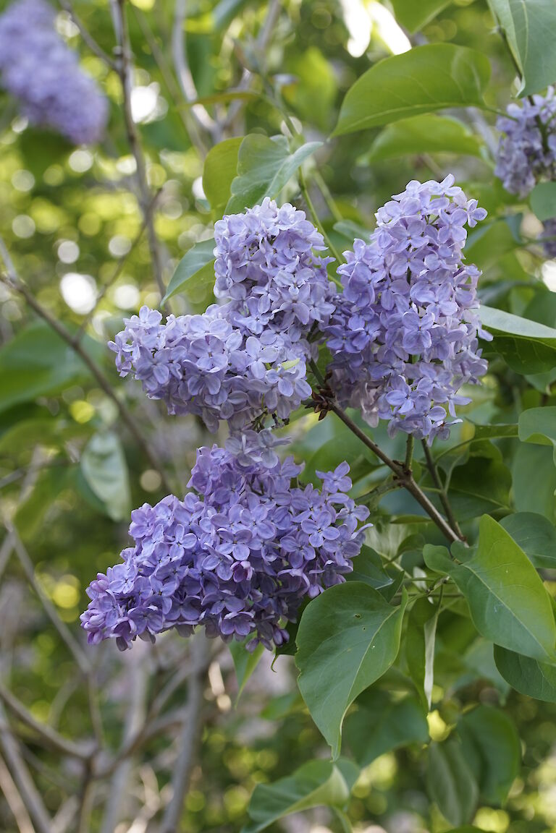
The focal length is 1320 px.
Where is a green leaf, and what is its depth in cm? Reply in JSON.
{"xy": [343, 651], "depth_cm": 58.9}
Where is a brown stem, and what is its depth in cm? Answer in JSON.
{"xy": [441, 489], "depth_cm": 69.5}
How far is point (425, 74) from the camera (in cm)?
73.6
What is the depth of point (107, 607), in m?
0.590
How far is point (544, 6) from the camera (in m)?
0.708
